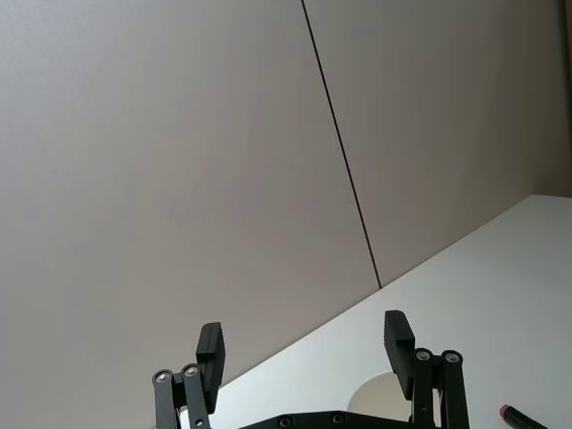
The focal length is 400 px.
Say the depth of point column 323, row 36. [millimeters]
572 millimeters
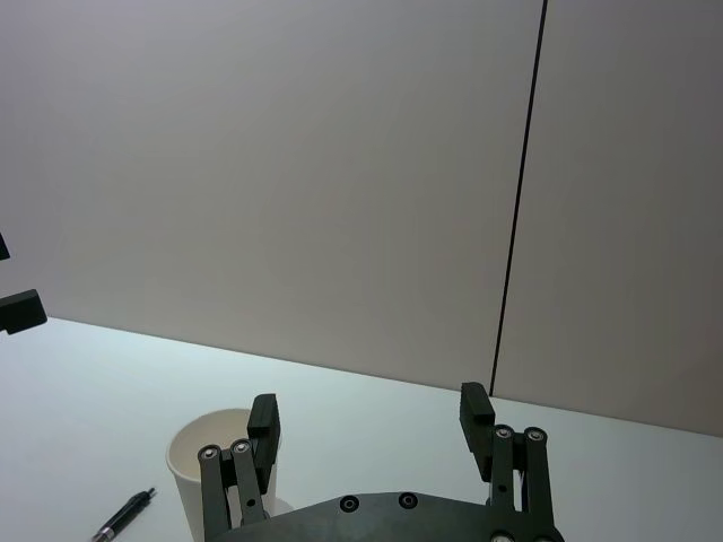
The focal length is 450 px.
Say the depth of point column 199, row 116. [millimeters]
600 millimeters
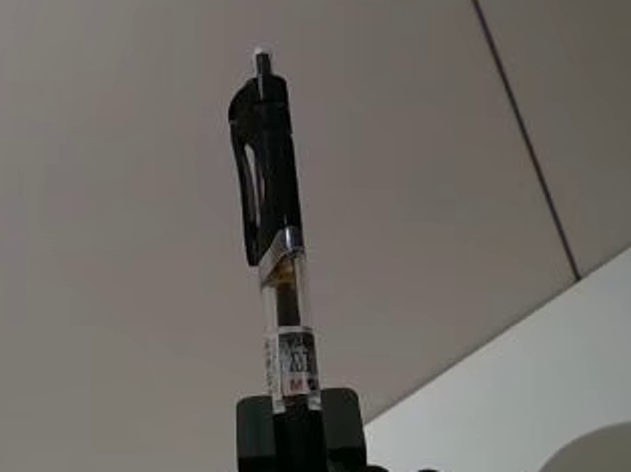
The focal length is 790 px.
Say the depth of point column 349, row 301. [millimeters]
582 millimeters
